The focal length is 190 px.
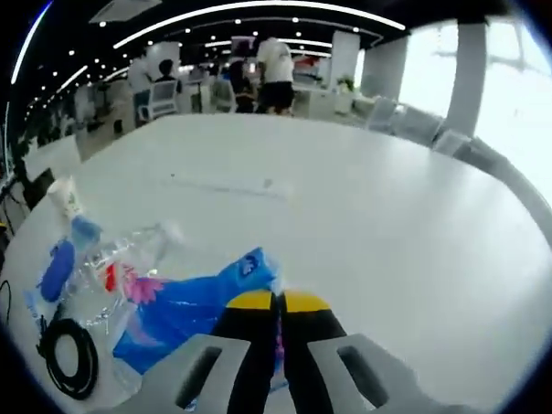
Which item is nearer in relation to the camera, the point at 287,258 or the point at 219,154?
the point at 287,258

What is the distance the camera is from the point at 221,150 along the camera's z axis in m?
0.451

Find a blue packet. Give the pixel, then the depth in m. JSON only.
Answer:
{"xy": [196, 304], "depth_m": 0.104}

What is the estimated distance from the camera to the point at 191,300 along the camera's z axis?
0.105m

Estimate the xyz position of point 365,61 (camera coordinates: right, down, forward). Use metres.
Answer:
(2.729, -4.454, 4.238)

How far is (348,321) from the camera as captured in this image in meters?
0.156

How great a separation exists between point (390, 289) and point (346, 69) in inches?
217.33

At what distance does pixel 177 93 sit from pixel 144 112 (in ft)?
1.904

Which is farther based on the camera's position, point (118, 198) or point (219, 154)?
point (219, 154)

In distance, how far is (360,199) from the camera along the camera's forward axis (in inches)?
12.49

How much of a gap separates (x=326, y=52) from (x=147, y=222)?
605.9 cm

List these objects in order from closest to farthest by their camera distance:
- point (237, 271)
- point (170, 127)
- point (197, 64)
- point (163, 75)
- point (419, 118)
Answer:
point (237, 271) < point (170, 127) < point (419, 118) < point (163, 75) < point (197, 64)

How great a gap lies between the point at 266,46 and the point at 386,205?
2.428m

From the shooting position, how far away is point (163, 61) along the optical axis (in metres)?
1.798

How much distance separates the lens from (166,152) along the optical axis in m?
0.448

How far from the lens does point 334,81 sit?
4.186 meters

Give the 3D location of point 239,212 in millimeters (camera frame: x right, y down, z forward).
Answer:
(-52, 8, 275)

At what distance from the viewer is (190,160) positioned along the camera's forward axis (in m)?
0.405
